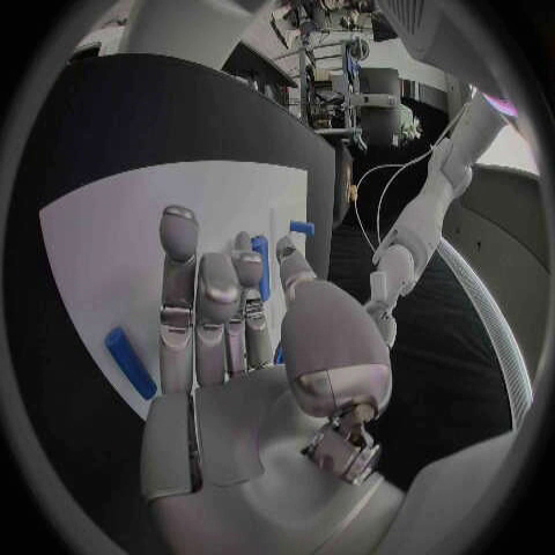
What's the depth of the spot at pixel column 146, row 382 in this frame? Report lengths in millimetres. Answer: Approximately 83mm.
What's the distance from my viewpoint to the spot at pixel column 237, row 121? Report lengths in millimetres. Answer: Approximately 141mm.
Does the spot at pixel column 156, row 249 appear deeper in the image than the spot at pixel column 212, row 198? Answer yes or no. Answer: No.
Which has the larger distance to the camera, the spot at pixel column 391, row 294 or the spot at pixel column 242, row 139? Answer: The spot at pixel column 391, row 294.
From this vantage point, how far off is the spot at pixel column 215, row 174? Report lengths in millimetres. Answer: Approximately 134mm.
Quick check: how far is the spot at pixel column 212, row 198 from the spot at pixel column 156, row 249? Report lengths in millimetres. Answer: Approximately 65mm.
